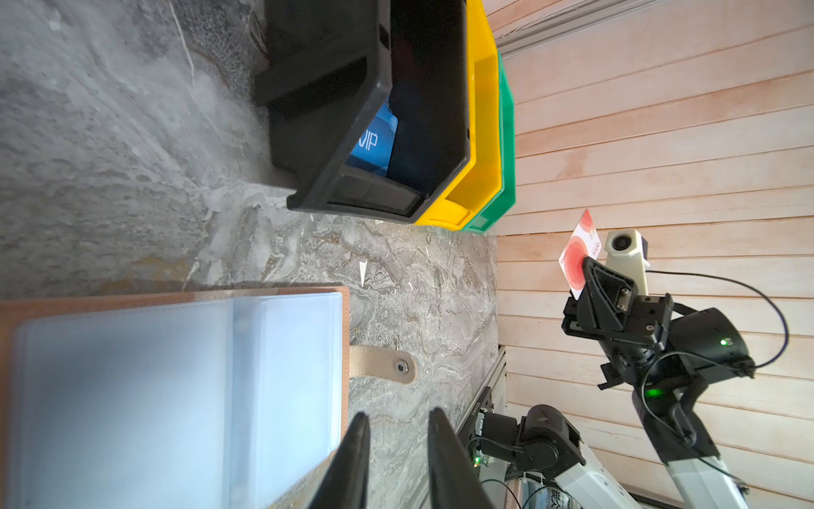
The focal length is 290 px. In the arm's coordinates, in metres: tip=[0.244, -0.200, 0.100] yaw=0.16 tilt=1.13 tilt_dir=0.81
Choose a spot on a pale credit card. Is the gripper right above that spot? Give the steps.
Pale credit card: at (583, 244)
Going straight down, the gripper lands at: (249, 389)
Gap right in the image ≈ 0.293 m
Gap up in the image ≈ 0.094 m
Image right, in the arm's axes = (cos(yaw), sin(yaw)) = (cos(0.16), sin(0.16)) = (0.987, 0.159)
Image up, in the arm's axes = (-sin(yaw), cos(yaw)) = (-0.159, 0.987)
Move = gap right × image right + gap up × image up = 0.293 × (0.987, 0.159) + 0.094 × (-0.159, 0.987) = (0.274, 0.139) m
Goal = tip + move = (0.244, -0.200) + (0.274, 0.139) = (0.518, -0.061) m
Distance to move = √(0.274² + 0.139²) = 0.307 m
Lined up (within 0.02 m)? 0.307 ≥ 0.02, so no
